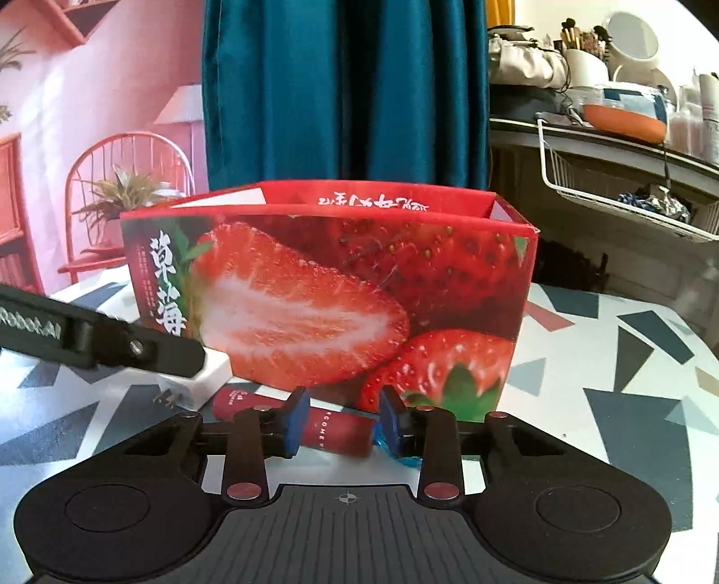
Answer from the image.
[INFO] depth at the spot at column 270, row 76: 412 millimetres
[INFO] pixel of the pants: pants not found
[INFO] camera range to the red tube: 174 millimetres
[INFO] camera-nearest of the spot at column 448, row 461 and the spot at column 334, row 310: the spot at column 448, row 461
